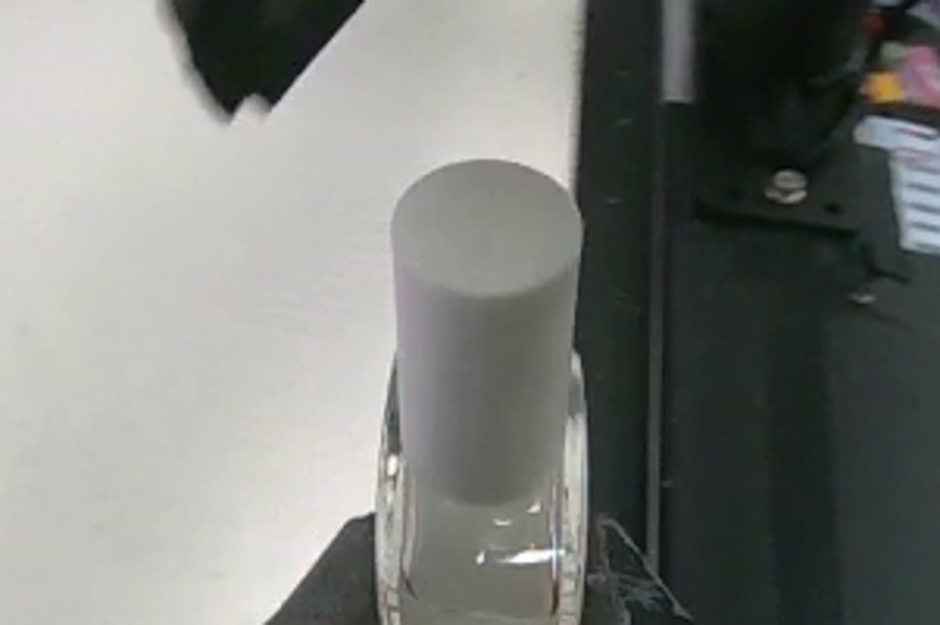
If you start at the bottle located at x=482, y=504 and move toward the round grey brush cap located at x=482, y=232 in the picture, do you go down or up?
Options: down | up
up
In terms of width, is the round grey brush cap located at x=482, y=232 smaller than 0.03 m?
Options: Yes | No
Yes
